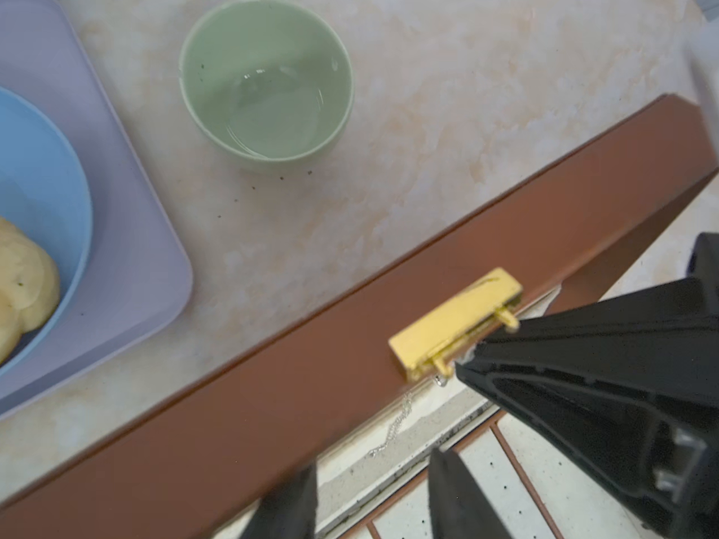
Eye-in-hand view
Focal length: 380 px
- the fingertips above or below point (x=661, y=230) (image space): below
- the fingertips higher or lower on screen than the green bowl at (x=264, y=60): lower
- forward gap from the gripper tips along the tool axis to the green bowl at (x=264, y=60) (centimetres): 24
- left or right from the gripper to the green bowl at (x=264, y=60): left
